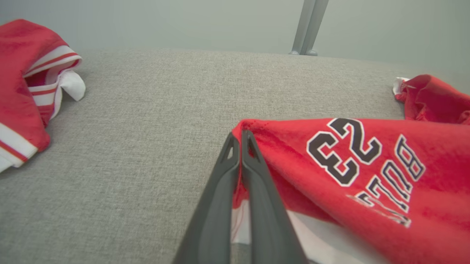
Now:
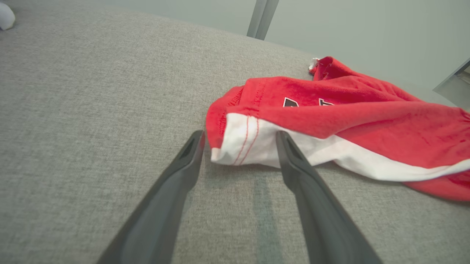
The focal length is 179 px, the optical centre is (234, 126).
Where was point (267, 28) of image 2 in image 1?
[315, 34]
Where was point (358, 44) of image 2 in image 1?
[429, 34]
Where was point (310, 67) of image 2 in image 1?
[395, 90]
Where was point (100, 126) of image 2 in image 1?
[183, 224]
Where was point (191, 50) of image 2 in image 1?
[254, 94]
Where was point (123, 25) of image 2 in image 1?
[181, 75]
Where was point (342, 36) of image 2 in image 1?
[409, 27]
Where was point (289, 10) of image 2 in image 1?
[341, 10]
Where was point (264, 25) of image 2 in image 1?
[312, 31]
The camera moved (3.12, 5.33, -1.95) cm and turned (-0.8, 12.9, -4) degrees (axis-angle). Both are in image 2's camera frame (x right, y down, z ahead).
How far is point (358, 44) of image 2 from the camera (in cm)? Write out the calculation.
Same point in image 1: (429, 34)
Lens distortion: too large to triangulate
Estimated depth: about 66.9 cm
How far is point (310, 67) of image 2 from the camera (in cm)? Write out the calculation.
Same point in image 1: (395, 90)
Lens distortion: too large to triangulate
Estimated depth: about 25.5 cm
